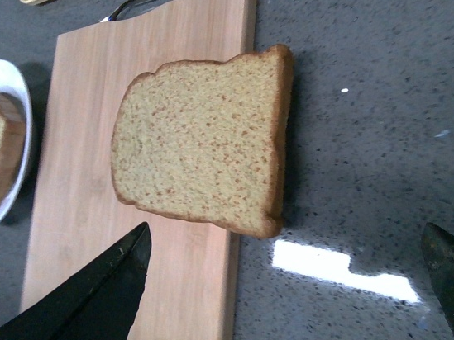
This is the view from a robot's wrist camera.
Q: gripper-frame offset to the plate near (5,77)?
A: 0.288 meters left; 0.036 meters down; 0.288 meters forward
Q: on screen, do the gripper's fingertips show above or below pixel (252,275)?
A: Above
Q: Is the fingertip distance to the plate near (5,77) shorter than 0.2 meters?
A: No
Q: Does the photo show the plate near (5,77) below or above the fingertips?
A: Above
